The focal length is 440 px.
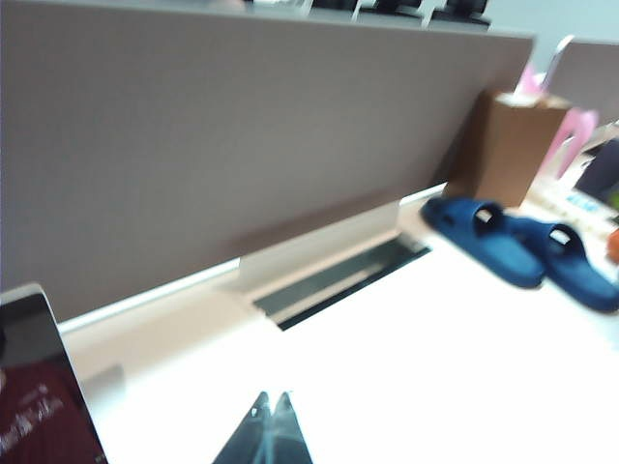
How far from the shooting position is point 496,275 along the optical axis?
2.543 ft

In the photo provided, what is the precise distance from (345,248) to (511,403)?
0.337 m

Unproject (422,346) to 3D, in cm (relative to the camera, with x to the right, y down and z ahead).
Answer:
(14.0, 15.2, 58.9)

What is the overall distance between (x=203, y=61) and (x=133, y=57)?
0.068 meters

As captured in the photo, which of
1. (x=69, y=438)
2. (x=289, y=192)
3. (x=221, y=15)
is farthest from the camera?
(x=289, y=192)

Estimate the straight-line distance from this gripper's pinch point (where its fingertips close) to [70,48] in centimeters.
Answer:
35.2

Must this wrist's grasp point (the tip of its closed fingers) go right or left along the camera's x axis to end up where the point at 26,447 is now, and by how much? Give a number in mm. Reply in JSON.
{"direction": "left", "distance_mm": 173}

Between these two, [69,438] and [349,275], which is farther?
[349,275]

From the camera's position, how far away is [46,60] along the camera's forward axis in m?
0.331

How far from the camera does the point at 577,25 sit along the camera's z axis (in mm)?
3022

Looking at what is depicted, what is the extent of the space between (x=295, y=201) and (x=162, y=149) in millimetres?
241

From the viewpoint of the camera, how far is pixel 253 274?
0.616 m

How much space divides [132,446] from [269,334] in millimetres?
195

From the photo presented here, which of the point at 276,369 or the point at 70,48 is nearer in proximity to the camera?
the point at 70,48

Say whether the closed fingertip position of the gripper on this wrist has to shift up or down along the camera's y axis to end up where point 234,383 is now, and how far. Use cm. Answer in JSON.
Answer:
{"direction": "down", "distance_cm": 12.7}

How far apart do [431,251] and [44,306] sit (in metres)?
0.647

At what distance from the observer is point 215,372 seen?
49.0 cm

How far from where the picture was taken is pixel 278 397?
47.9 cm

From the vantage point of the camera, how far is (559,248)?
0.826m

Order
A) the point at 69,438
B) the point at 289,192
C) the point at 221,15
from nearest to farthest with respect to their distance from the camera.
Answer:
the point at 69,438 < the point at 221,15 < the point at 289,192

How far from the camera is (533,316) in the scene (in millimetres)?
696

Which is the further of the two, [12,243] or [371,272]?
[371,272]

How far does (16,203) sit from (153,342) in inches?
8.39

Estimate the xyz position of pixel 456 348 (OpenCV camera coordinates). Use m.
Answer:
(0.190, 0.157, 0.600)

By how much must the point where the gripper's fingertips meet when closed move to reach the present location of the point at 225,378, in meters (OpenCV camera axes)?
(-0.092, 0.123, 0.391)

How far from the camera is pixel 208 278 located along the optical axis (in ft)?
2.030

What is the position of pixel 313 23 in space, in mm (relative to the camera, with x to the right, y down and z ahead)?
(-4, -233, 490)
